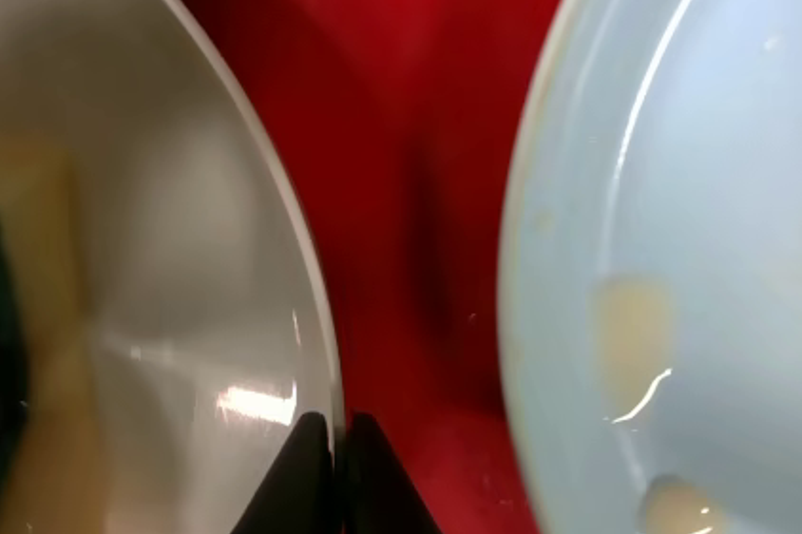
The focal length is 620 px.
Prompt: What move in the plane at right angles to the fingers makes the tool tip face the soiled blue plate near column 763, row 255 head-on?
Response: Go 6.0 cm right and 3.0 cm up.

